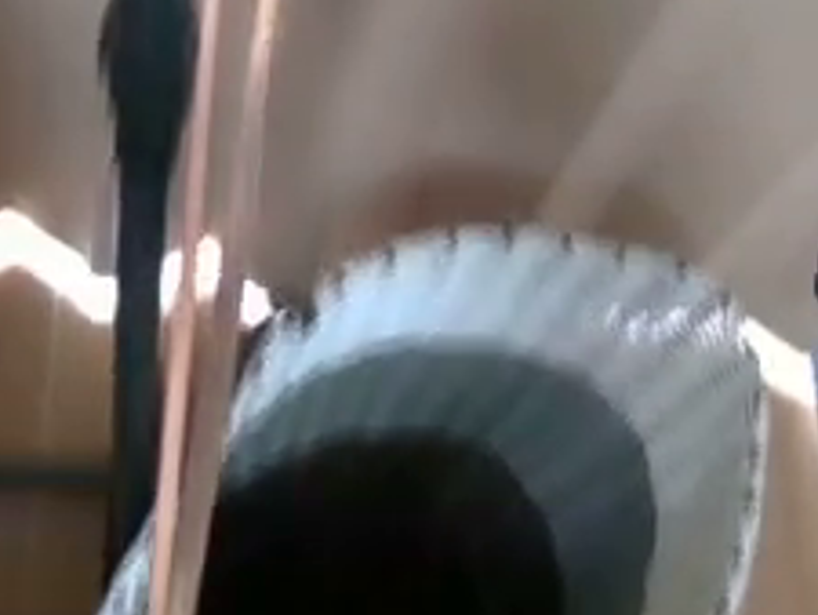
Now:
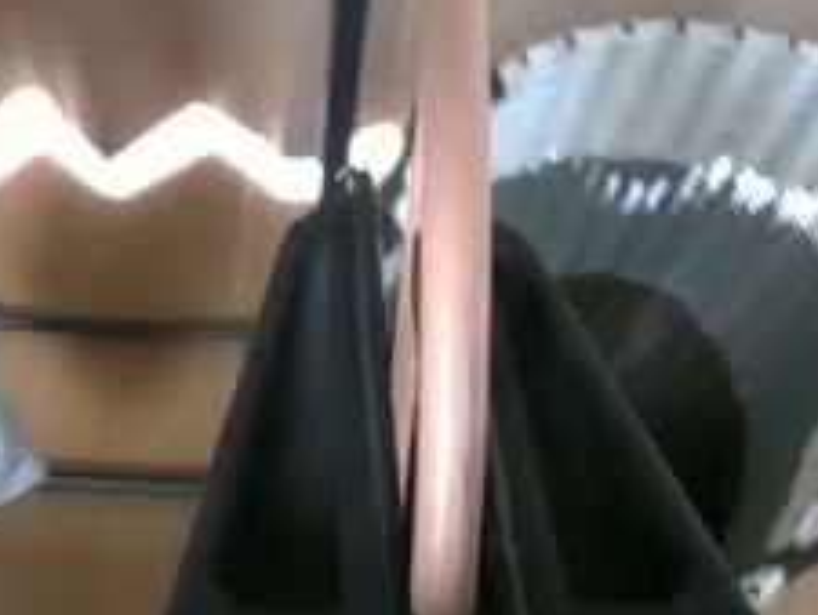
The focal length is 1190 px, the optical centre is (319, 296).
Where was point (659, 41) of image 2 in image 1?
[490, 247]
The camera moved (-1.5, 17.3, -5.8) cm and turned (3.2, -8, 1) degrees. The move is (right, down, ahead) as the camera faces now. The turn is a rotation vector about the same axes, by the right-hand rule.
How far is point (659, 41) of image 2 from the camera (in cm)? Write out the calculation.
In image 1: (490, 247)
Lens distortion: small
Without the rotation = (490, 247) rotated by (-3.2, 8, -1) degrees = (664, 309)
Parallax in y = 309 − 41 = 268 px
Pixels from centre = 309 − 296 = 13 px
Depth = (focal length × move down − pixels from centre × move ahead) ÷ parallax = (1190 × 17.3 − 13 × (-5.8)) ÷ 268 = (20587 − (-75.4)) ÷ 268 = 20662.4 ÷ 268 = 77.1 cm
